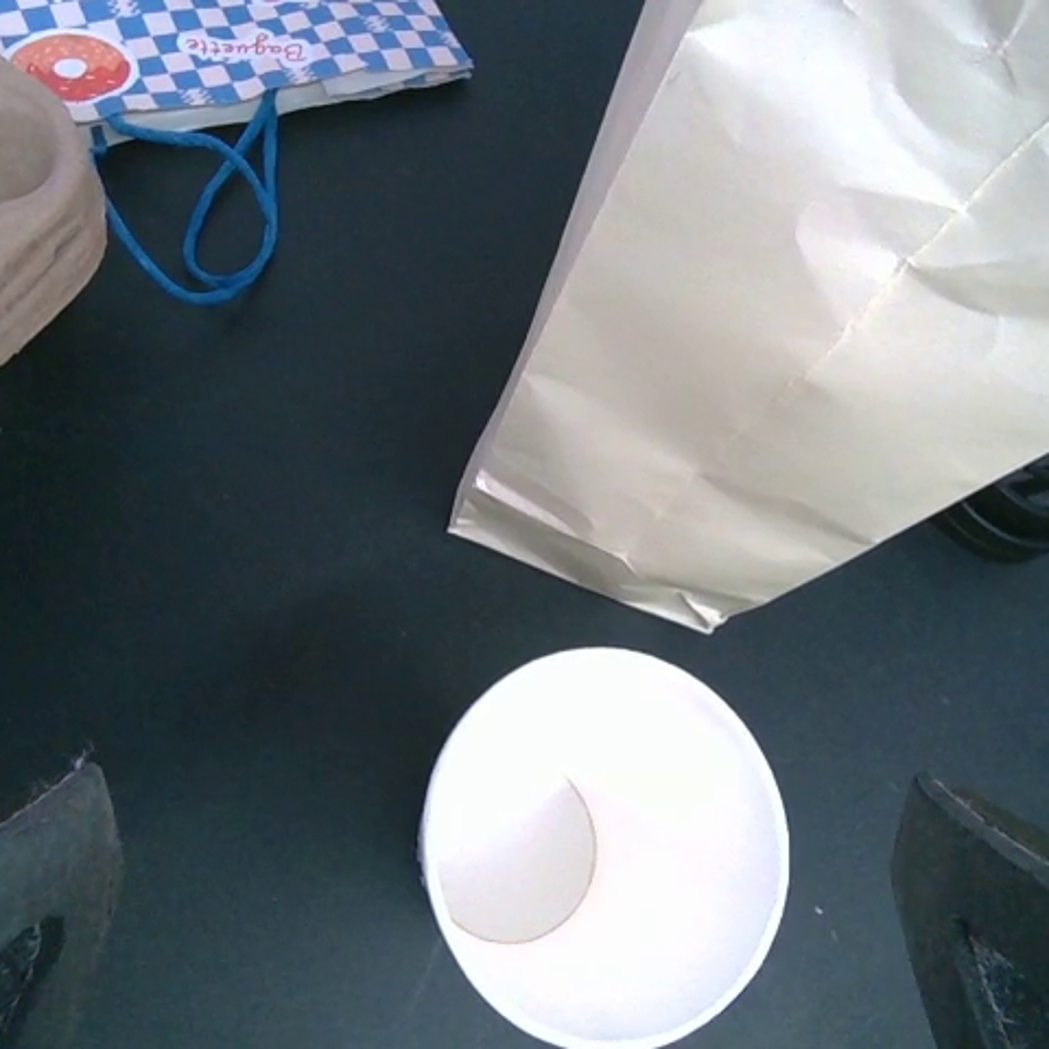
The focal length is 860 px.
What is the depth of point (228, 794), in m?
0.281
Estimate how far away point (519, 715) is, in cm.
24.4
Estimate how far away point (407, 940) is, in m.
0.278
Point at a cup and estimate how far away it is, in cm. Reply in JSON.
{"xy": [604, 842], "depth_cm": 29.3}
